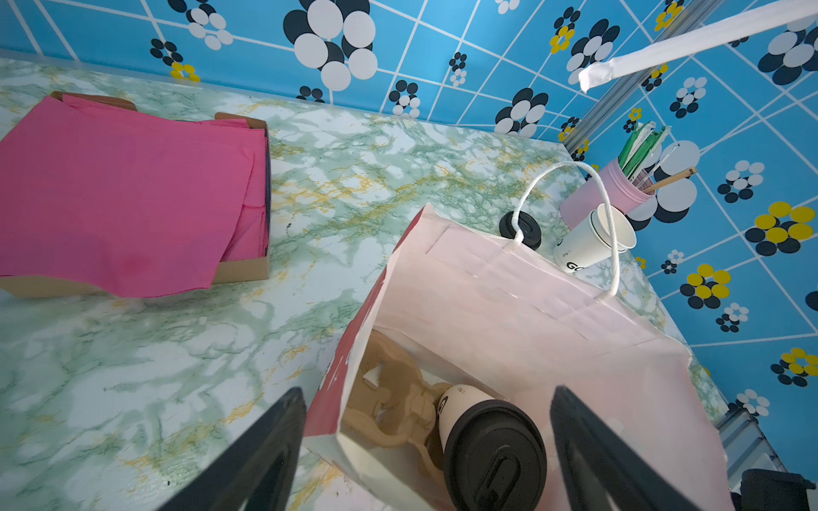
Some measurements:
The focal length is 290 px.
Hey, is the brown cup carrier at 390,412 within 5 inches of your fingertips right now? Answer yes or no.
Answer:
No
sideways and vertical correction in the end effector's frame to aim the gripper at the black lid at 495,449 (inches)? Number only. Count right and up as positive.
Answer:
(2.3, -6.4)
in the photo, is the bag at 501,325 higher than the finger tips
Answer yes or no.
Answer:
Yes
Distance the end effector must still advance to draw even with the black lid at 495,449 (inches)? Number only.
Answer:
2.9
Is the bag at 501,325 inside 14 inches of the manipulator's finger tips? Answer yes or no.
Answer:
Yes
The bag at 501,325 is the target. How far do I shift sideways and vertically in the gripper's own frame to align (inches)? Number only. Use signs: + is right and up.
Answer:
(2.7, -3.7)
